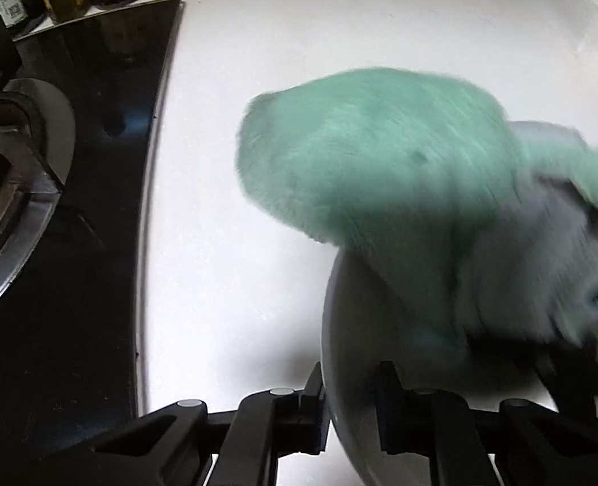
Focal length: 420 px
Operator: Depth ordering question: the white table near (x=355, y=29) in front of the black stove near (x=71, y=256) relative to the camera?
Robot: Nope.
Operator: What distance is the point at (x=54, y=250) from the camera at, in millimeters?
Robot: 202 millimeters or so.
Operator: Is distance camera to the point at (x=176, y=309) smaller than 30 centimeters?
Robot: Yep.
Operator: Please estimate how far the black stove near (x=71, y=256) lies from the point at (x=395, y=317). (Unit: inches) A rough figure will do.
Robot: Roughly 7 inches in a straight line.
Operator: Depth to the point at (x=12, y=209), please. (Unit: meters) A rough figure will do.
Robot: Close to 0.20 meters.
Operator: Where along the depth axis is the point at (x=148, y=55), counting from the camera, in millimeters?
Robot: About 271 millimeters.
